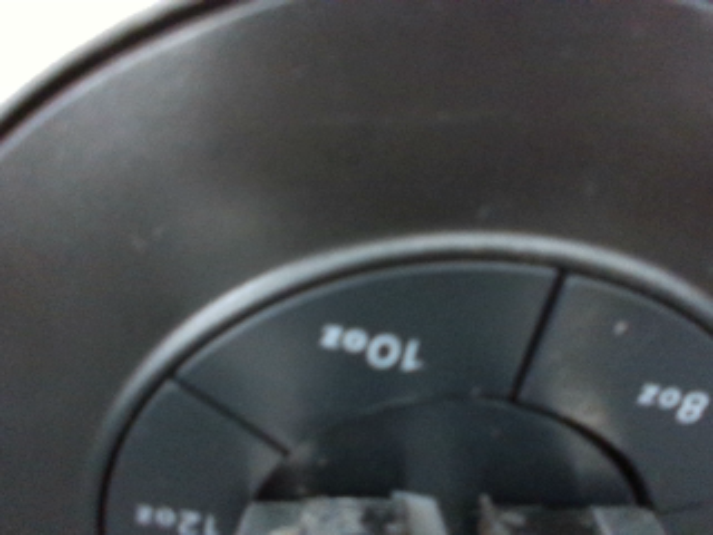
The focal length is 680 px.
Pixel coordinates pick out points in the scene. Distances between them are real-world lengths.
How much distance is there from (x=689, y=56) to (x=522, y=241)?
0.055 feet

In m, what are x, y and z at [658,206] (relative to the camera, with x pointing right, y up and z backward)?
(0.022, 0.004, -0.051)

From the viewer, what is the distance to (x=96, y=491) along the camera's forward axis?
0.062 m

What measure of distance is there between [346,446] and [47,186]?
33 millimetres

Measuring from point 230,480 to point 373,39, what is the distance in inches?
1.57

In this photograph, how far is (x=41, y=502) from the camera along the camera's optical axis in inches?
2.45

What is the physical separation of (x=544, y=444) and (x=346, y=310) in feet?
0.075

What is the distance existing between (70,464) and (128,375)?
0.037ft

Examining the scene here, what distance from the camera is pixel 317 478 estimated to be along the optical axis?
0.208 feet

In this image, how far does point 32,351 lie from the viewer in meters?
0.055

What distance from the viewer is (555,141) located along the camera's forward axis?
4.9cm

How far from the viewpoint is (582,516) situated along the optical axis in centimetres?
6.4

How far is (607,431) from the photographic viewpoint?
60mm

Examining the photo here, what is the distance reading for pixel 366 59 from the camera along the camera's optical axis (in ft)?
0.150

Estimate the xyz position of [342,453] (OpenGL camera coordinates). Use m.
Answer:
(-0.002, -0.017, -0.062)

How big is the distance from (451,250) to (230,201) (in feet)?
0.056

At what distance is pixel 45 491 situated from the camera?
6.2 centimetres

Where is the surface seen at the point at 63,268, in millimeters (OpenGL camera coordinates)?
(-23, 0, -52)
